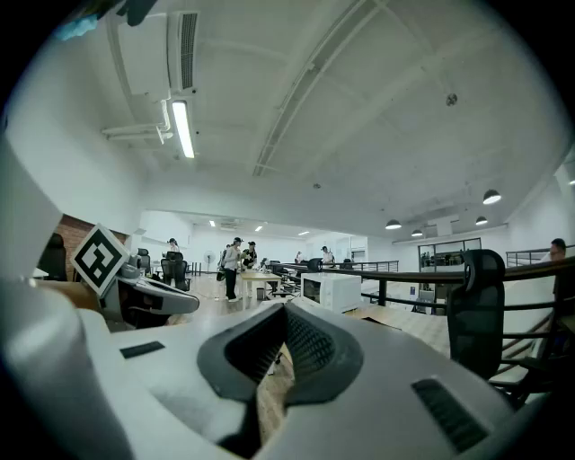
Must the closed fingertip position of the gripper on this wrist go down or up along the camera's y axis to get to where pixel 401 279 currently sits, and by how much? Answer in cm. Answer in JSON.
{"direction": "down", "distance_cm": 29.5}

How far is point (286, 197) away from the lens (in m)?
3.69

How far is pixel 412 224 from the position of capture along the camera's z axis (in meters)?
5.00

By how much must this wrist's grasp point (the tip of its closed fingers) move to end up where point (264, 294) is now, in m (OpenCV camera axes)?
(-0.621, 1.572, 3.465)

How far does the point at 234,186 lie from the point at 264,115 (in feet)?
6.25

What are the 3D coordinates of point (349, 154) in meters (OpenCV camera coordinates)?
(1.431, -1.846, 2.673)

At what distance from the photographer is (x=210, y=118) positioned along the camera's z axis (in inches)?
68.32

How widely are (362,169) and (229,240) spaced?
5.74 m

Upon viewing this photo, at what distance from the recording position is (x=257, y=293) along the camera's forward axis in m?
3.57

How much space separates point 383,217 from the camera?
15.999ft

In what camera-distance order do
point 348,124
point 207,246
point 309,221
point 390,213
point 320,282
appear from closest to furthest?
point 320,282
point 348,124
point 309,221
point 390,213
point 207,246

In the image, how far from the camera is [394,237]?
16.990 ft

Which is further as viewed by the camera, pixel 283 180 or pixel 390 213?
pixel 390 213

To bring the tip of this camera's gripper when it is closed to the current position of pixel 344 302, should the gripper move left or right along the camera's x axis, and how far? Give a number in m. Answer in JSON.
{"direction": "right", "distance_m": 0.396}

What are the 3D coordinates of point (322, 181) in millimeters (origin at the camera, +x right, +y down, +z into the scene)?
(1017, -1572, 3744)

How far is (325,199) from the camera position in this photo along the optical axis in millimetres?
4014

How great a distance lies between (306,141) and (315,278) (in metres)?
2.73

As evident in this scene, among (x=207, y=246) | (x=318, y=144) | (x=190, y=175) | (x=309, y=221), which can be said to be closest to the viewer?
(x=318, y=144)

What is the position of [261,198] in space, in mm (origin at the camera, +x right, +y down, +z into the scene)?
(-674, -1000, 3498)

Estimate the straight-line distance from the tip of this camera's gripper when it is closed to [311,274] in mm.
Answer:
1065

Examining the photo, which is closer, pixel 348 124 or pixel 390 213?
pixel 348 124

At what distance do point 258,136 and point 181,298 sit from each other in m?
2.90

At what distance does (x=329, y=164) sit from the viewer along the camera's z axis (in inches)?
121.16

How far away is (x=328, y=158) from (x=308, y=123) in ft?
3.38

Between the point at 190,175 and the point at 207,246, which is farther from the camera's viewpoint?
the point at 207,246

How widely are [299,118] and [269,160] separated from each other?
3.795ft

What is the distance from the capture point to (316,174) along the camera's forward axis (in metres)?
3.48
